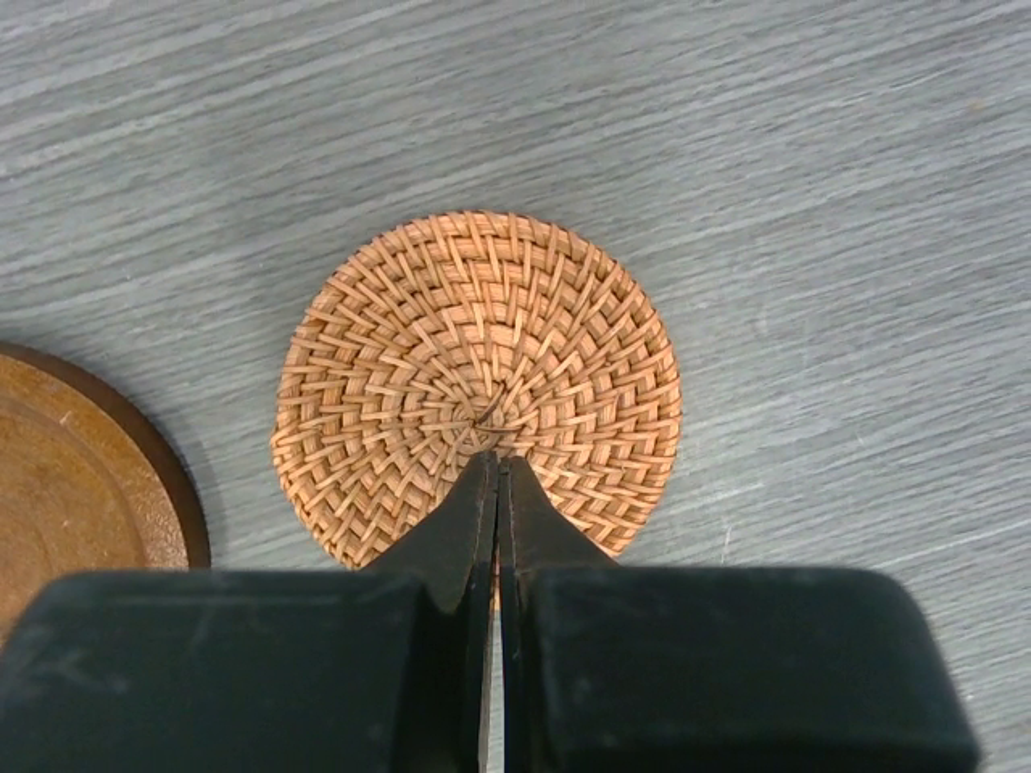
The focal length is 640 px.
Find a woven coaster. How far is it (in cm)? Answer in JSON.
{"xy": [474, 330], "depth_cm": 14.3}
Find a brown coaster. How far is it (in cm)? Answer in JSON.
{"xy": [99, 495], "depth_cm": 14.8}
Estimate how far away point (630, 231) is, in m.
0.15
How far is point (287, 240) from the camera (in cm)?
14.8
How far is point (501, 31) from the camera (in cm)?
14.3
